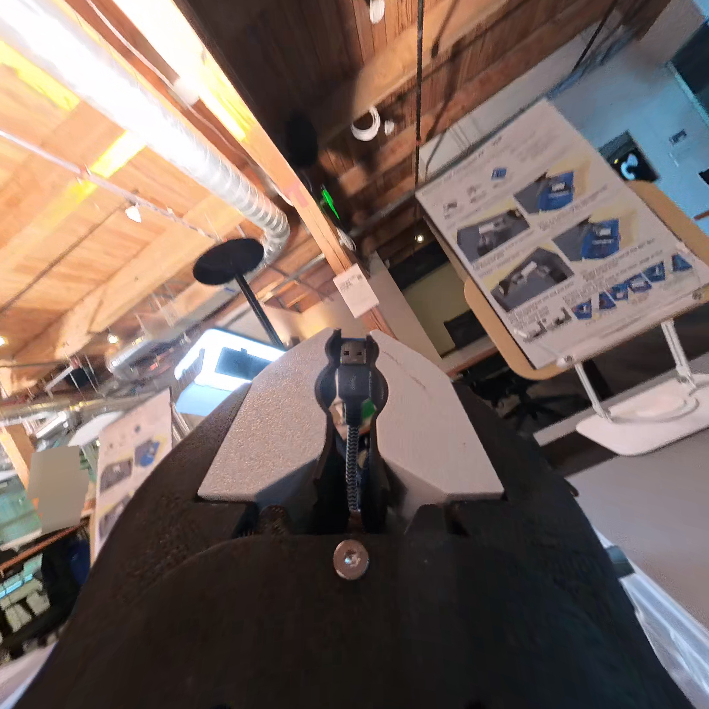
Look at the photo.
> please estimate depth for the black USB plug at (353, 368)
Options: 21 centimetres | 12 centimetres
12 centimetres
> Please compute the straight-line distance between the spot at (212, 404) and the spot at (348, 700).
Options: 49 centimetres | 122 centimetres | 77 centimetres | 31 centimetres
77 centimetres
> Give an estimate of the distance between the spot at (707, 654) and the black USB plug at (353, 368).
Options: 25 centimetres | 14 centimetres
25 centimetres
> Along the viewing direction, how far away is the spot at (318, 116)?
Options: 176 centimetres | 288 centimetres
288 centimetres
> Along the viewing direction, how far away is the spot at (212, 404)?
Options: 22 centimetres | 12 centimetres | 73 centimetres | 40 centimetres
73 centimetres
